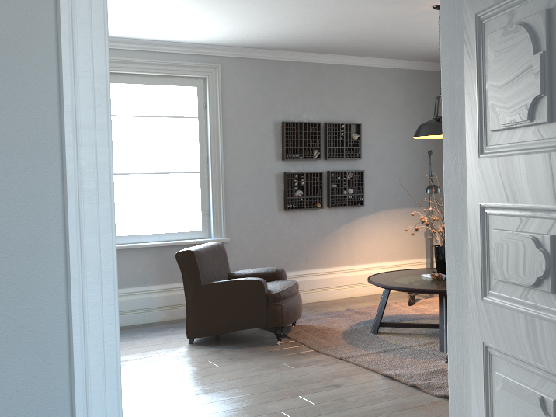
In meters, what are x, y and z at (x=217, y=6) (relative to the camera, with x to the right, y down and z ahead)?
(-0.48, -1.61, 5.49)

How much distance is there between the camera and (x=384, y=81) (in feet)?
26.5

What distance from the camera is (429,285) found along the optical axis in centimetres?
534

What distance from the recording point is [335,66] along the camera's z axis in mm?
7739

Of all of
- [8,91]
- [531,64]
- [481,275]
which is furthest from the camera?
[481,275]

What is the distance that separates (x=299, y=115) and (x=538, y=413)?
18.5 ft

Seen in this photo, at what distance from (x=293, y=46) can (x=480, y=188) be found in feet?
16.2

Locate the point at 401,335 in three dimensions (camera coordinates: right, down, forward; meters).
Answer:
(1.04, 1.07, 5.75)

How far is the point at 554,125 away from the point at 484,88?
0.44 m

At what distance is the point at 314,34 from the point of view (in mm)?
6591

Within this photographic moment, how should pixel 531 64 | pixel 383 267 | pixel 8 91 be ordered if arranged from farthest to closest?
pixel 383 267 > pixel 531 64 > pixel 8 91

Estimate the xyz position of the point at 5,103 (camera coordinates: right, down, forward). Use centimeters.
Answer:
(-70, -27, 180)

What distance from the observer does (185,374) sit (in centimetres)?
484

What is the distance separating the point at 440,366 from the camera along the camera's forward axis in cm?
475

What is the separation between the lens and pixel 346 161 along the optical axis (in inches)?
308

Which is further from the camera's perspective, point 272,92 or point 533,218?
point 272,92

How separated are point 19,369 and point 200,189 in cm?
528

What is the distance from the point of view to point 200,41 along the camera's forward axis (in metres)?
6.79

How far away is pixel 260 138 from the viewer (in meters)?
7.32

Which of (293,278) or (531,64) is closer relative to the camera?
(531,64)

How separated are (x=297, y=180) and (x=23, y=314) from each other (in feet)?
18.8

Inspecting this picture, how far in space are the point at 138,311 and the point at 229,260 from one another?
107 centimetres

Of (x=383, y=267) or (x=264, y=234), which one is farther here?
(x=383, y=267)
